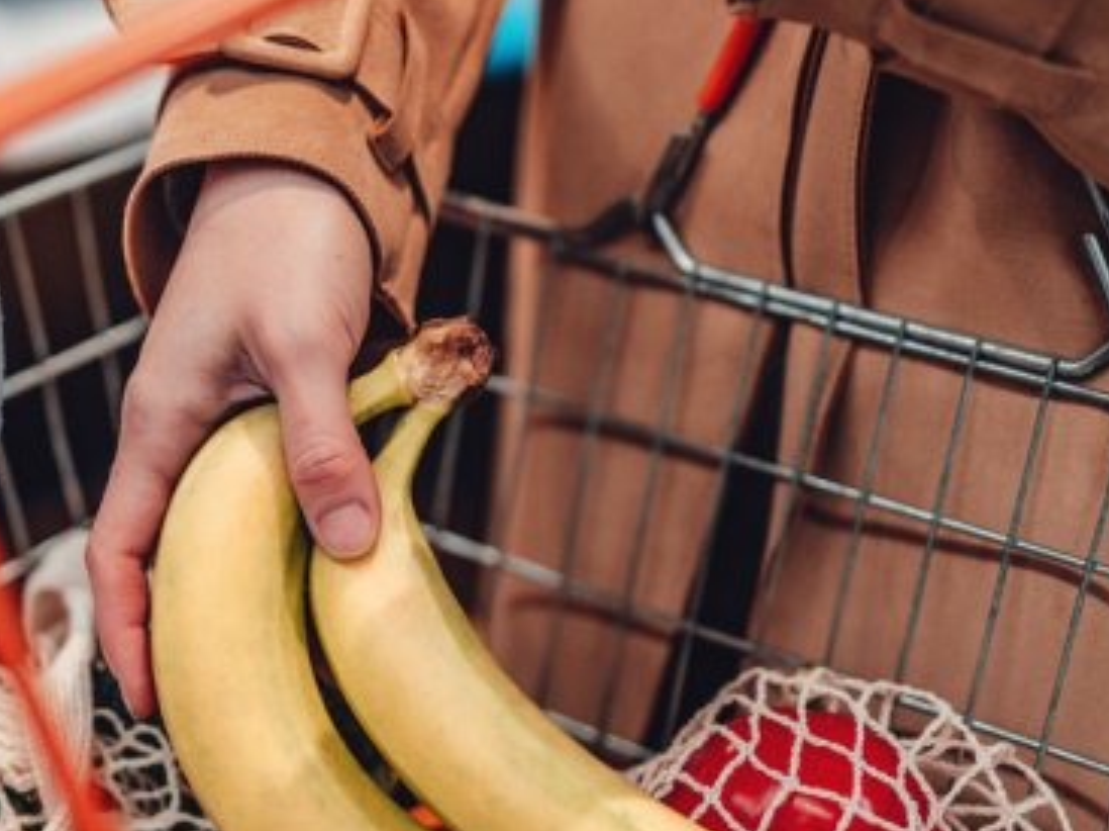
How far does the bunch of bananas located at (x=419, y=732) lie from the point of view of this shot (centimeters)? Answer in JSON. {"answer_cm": 68.4}
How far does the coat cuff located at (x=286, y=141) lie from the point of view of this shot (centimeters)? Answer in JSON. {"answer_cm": 74.0}
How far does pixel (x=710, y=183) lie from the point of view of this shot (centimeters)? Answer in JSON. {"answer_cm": 85.4}
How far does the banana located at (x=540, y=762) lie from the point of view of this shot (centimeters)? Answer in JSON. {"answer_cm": 67.7}
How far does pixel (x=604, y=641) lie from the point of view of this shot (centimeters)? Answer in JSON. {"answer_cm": 93.7}
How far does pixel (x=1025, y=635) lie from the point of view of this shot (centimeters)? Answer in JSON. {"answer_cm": 79.3}
